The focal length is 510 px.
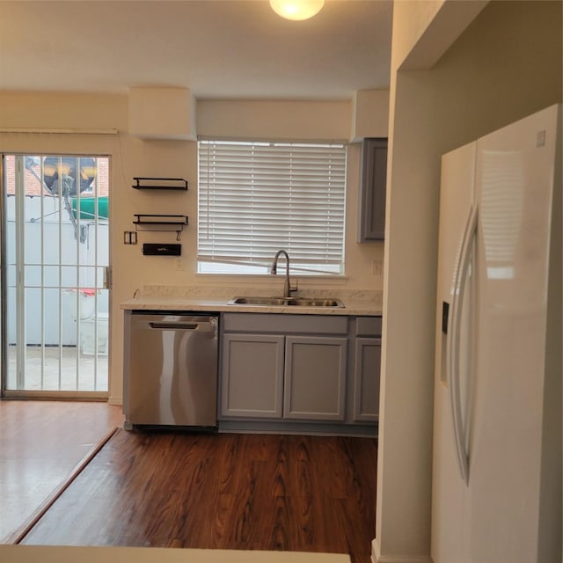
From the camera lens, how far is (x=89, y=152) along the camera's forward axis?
13.4 feet

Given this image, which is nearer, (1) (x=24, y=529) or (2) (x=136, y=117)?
(1) (x=24, y=529)

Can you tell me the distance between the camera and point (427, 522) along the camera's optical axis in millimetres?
2162

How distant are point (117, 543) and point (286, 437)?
1515 mm

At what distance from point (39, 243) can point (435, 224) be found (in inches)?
134

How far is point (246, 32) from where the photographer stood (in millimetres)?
2762

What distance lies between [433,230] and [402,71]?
0.65 meters

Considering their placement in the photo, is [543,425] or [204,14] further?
[204,14]

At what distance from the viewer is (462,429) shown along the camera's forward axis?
1628mm

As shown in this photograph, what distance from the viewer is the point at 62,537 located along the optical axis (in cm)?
231

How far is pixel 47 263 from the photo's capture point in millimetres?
4266

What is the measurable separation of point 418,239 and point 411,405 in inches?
27.3

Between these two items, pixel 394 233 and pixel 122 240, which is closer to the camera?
pixel 394 233

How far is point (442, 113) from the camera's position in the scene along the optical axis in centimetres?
207

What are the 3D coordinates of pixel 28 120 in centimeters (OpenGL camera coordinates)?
(-201, 127, -406)

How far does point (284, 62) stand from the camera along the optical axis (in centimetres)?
319

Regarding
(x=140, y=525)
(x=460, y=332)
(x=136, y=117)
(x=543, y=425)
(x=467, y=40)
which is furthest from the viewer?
(x=136, y=117)

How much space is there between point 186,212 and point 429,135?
2437mm

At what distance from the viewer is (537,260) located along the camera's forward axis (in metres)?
1.21

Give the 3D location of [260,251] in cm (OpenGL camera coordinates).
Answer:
(-17, 25, -417)

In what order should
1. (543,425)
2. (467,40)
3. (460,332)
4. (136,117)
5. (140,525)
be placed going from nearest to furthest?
(543,425) < (460,332) < (467,40) < (140,525) < (136,117)

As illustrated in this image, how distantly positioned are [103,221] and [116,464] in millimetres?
2030

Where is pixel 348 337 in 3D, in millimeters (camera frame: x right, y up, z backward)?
(469, -389, -3562)
